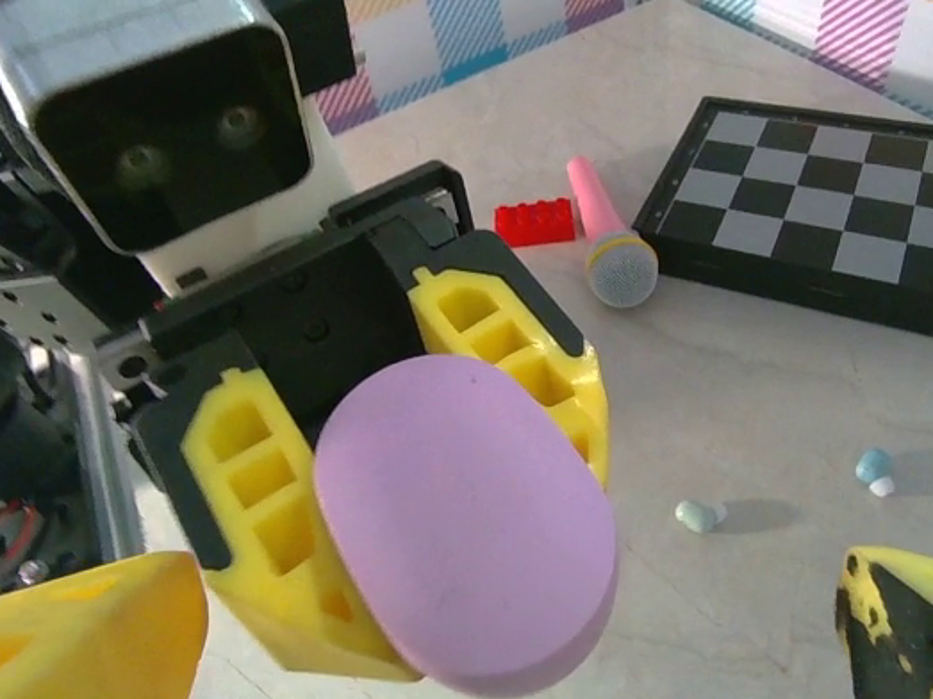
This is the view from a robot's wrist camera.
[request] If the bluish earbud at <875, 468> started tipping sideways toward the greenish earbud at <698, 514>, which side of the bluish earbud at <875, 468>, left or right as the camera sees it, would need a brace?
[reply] Left.
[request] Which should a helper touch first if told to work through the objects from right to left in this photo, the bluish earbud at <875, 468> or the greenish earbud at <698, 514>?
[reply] The bluish earbud.
